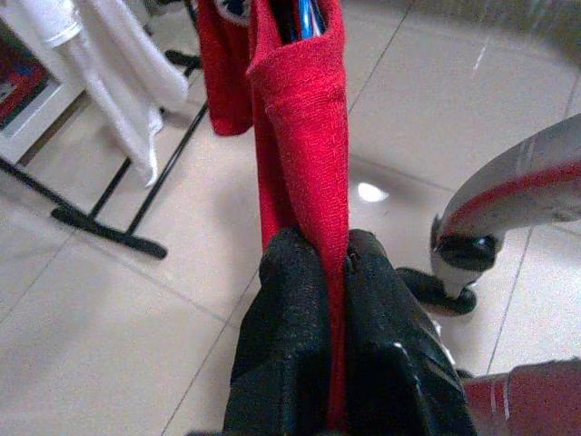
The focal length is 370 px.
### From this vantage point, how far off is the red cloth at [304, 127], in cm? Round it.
7 cm

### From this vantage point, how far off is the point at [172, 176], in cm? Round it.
103 cm

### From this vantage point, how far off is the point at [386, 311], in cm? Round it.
6 cm

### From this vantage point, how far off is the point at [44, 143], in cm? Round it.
114 cm

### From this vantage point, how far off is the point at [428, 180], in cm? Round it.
94 cm

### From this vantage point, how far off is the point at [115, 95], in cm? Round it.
80 cm

